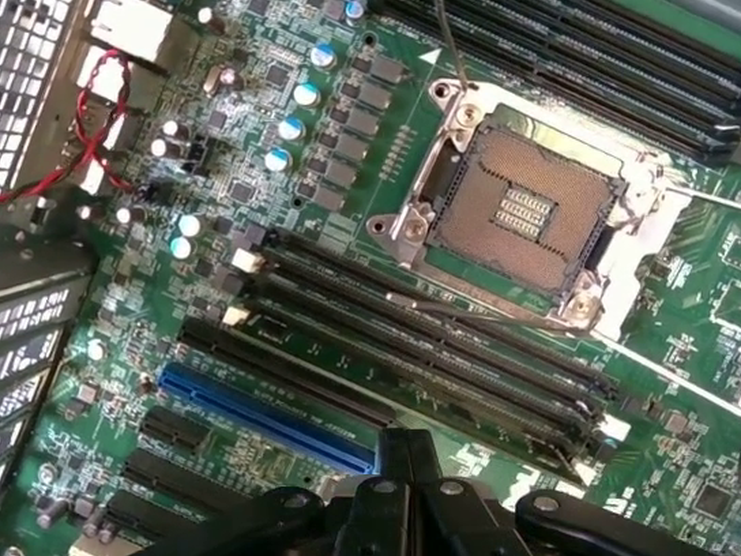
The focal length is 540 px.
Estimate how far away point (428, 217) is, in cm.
20.3
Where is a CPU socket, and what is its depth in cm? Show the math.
Location: (519, 199)
Edges: (425, 159), (642, 260)
Span in the image = √((642 − 425)² + (260 − 159)²) = 239 px
Real span ≈ 8.7 cm
Distance = focal length × real span / span in the image = 540 × 8.7 / 239 = 19.7 cm
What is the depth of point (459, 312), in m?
0.206
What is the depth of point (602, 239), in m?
0.204
